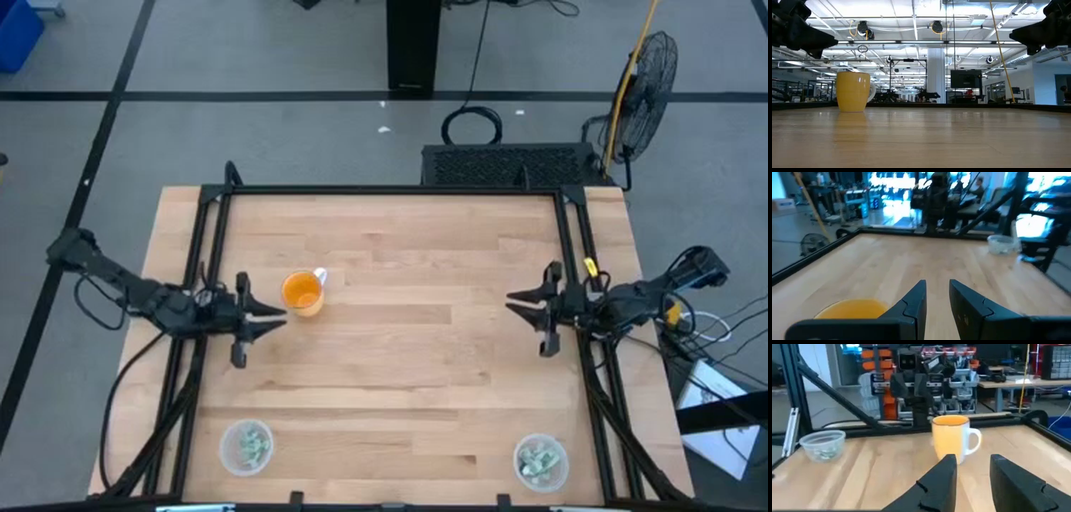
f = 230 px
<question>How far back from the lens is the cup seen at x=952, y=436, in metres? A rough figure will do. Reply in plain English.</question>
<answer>I'd say 0.5 meters.</answer>
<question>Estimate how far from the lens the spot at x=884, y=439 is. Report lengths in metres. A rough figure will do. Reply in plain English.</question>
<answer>Somewhere near 0.7 meters.</answer>
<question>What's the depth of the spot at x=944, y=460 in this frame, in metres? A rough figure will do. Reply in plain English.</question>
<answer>Depth: 0.1 meters.</answer>
